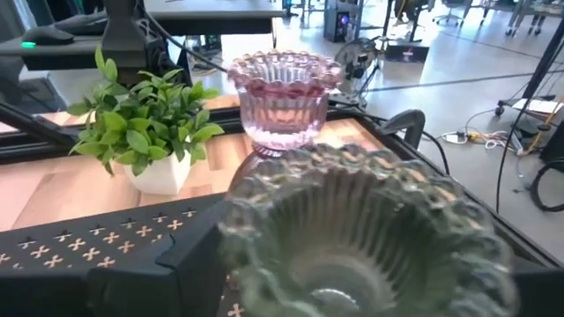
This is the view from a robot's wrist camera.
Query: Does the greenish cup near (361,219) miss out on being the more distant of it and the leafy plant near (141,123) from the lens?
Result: yes
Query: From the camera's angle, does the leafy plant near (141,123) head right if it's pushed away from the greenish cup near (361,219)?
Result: no
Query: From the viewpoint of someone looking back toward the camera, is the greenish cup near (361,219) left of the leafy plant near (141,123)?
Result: yes
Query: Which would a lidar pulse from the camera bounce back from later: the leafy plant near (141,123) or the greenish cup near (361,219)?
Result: the leafy plant
